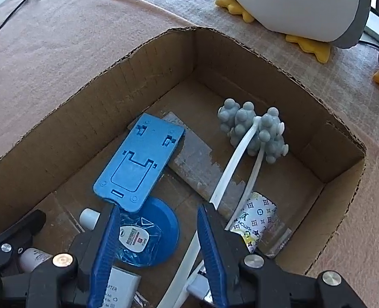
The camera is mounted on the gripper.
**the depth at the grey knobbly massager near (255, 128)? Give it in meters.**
0.164 meters

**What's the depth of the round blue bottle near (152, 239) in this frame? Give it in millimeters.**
158 millimeters

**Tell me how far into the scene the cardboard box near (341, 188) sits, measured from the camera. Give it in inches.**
6.2 inches

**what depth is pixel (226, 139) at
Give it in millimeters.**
212 millimeters

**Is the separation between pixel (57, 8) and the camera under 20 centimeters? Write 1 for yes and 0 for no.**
0

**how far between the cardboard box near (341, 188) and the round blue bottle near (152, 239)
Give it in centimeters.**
12.8 centimeters

